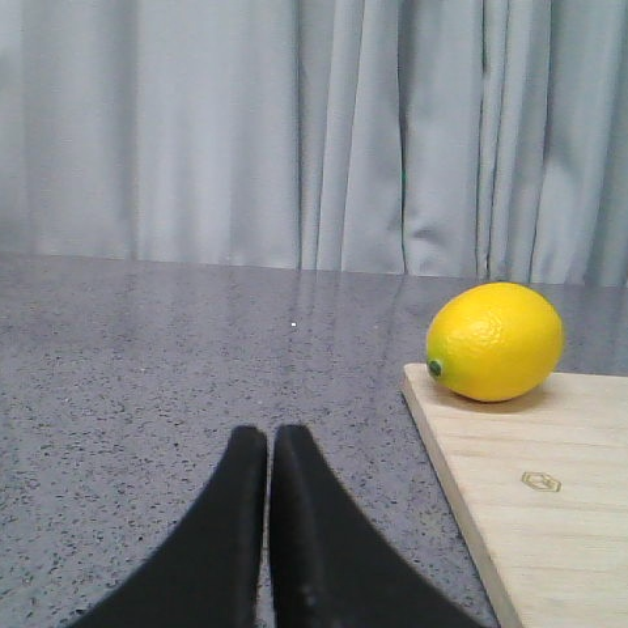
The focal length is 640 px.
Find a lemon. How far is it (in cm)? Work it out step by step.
Pixel: (495, 339)
Edges: (427, 342), (564, 342)
Span in the image = 564 - 427 = 137 px
Actual span ~ 7.8 cm
Depth = focal length * actual span / span in the image = 640 * 7.8 / 137 = 36.4 cm
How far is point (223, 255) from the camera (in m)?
0.745
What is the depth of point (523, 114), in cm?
69.1
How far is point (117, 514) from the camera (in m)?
0.288
